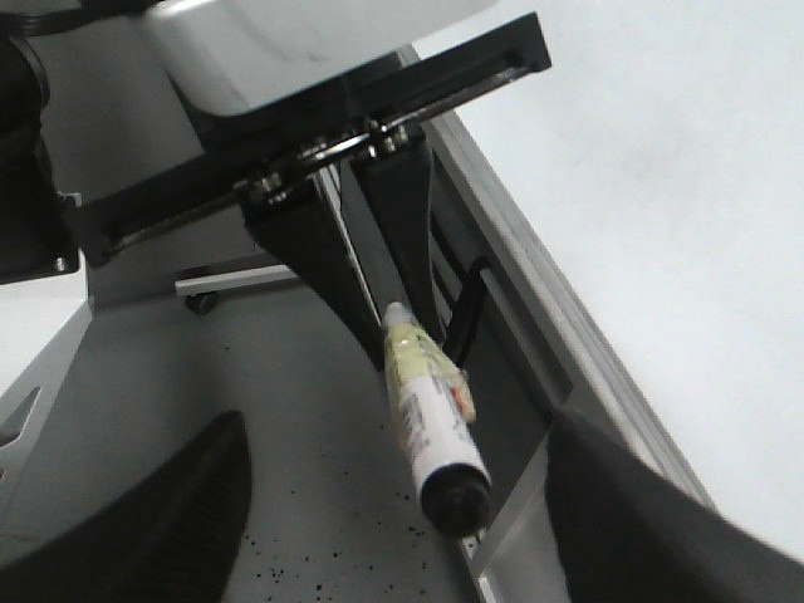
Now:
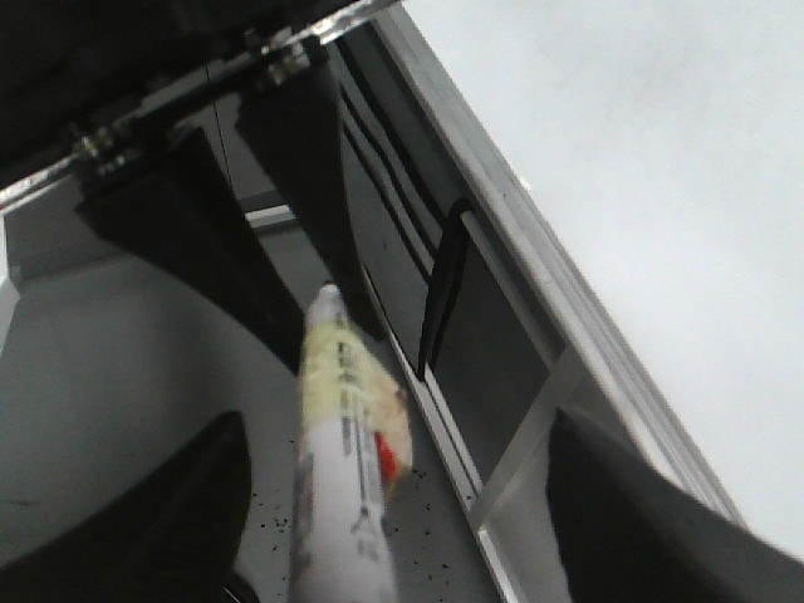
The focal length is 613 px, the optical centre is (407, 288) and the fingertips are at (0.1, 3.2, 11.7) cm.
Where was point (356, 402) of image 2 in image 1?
[437, 369]
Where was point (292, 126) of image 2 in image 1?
[395, 180]
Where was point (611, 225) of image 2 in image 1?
[617, 278]
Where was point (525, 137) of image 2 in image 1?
[545, 204]
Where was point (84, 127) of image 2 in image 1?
[264, 171]
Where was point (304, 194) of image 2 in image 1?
[400, 226]
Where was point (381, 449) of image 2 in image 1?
[455, 399]
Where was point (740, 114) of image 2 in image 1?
[723, 194]
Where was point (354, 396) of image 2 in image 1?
[435, 366]
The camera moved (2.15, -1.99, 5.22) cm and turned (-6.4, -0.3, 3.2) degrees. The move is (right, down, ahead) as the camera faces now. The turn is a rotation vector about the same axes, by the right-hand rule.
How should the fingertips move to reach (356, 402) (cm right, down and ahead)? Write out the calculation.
Same point in image 1: (437, 369)
Lens distortion: small
Corrected for the turn = (437, 369) rotated by (6.4, 0.3, -3.2) degrees = (442, 298)
Disparity in y = 298 - 402 = -104 px
Pixels from centre = 298 - 288 = 10 px
Depth = (focal length × move down - pixels from centre × move ahead) / disparity = (613 × (-1.99) - 10 × 5.22) / (-104) = (-1219.87 - 52.2) / (-104) = -1272.07 / (-104) = 12.2 cm
Right of the camera = (x - centre x) × depth / focal length = (356 - 407) × 12.2 / 613 = -1.0 cm
Down from the camera = (y - centre y) × depth / focal length = (402 - 288) × 12.2 / 613 = 2.3 cm
Offset = (right, down, depth) - fingertips = (-1.0, 2.3, 12.2) - (0.1, 3.2, 11.7) = (-1.1, -0.9, 0.5) cm
Between the fingers? maybe
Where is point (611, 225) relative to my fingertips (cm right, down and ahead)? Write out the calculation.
Same point in image 1: (617, 278)
Lens distortion: small
Corrected for the turn = (617, 278) rotated by (6.4, 0.3, -3.2) degrees = (620, 197)
Disparity in y = 197 - 225 = -28 px
Pixels from centre = 197 - 288 = -91 px
Depth = (focal length × move down - pixels from centre × move ahead) / disparity = (613 × (-1.99) - (-91) × 5.22) / (-28) = (-1219.87 - (-475.02)) / (-28) = -744.85 / (-28) = 26.6 cm
Right of the camera = (x - centre x) × depth / focal length = (611 - 407) × 26.6 / 613 = 8.9 cm
Down from the camera = (y - centre y) × depth / focal length = (225 - 288) × 26.6 / 613 = -2.7 cm
Offset = (right, down, depth) - fingertips = (8.9, -2.7, 26.6) - (0.1, 3.2, 11.7) = (8.8, -5.9, 14.9) cm
Between the fingers? no
